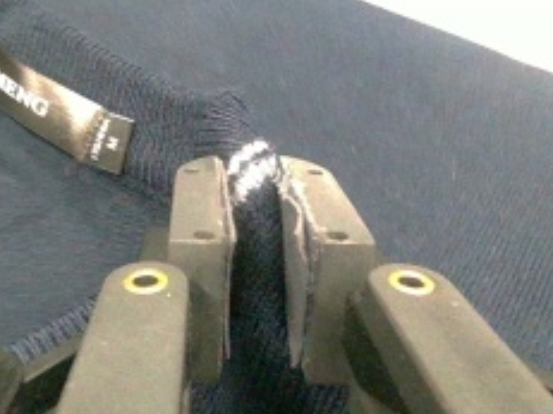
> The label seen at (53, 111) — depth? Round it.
15 cm
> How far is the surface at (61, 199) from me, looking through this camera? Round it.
15 cm
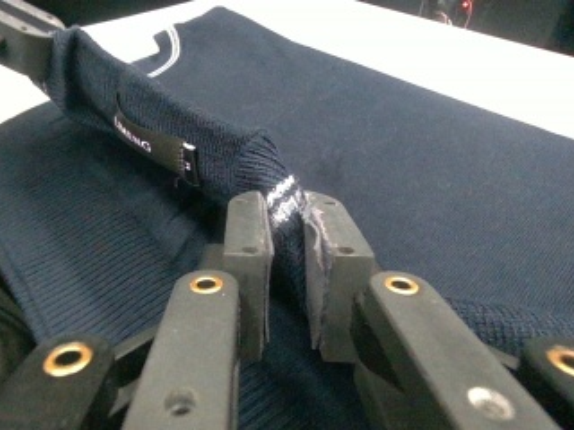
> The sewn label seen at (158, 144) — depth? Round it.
17 cm
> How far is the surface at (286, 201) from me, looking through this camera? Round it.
12 cm
